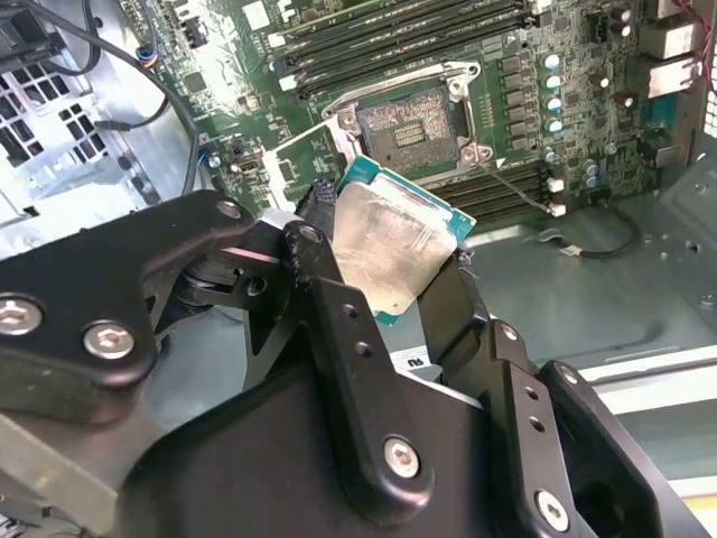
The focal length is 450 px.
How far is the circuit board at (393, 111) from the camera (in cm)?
29.2
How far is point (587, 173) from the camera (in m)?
0.302
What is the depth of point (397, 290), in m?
0.154
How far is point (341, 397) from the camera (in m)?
0.068
